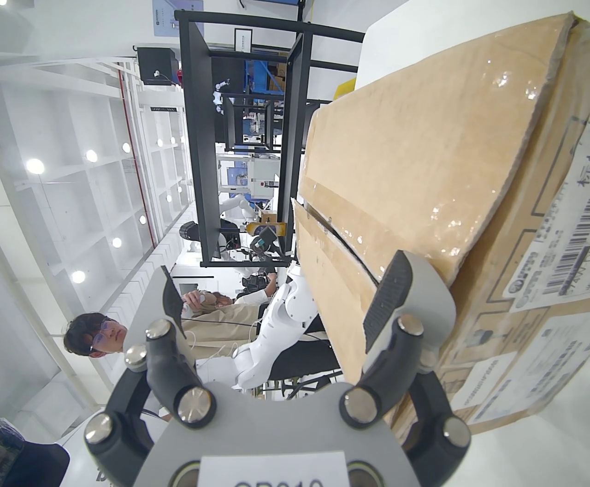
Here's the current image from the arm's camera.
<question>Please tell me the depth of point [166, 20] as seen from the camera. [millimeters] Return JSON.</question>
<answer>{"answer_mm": 2880}</answer>
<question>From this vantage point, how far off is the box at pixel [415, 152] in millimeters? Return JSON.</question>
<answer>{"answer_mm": 106}</answer>
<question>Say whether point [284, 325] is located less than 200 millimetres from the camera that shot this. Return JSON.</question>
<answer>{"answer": false}</answer>
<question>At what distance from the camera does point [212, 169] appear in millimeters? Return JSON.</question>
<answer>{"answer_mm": 874}</answer>
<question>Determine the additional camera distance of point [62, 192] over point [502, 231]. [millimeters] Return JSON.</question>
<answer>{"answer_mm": 3254}</answer>
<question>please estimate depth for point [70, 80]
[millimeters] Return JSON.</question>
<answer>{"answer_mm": 3224}</answer>
